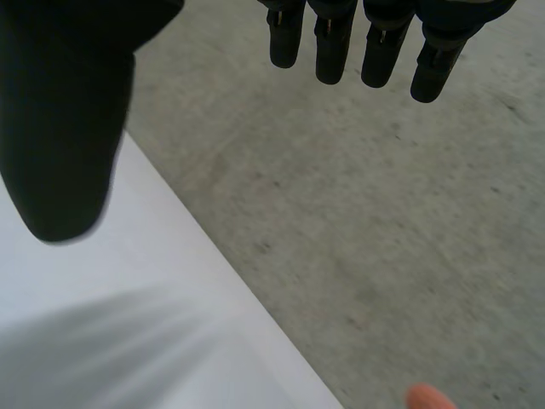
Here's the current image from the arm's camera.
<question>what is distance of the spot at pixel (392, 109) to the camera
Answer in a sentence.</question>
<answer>The distance between the lens and the spot at pixel (392, 109) is 61.4 cm.</answer>
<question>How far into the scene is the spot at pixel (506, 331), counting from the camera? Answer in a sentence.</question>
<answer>The estimated depth of the spot at pixel (506, 331) from the camera is 54.3 cm.</answer>
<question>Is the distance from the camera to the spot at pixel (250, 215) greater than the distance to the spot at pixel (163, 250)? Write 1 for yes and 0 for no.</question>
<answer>1</answer>
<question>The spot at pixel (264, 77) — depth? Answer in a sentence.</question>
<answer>Measured from the camera, the spot at pixel (264, 77) is 67.1 cm away.</answer>
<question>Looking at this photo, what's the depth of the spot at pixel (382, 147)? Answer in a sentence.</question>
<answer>Relative to the camera, the spot at pixel (382, 147) sits at a depth of 61.2 cm.</answer>
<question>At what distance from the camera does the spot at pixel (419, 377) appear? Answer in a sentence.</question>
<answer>Looking through the camera, the spot at pixel (419, 377) is about 56.3 cm away.</answer>
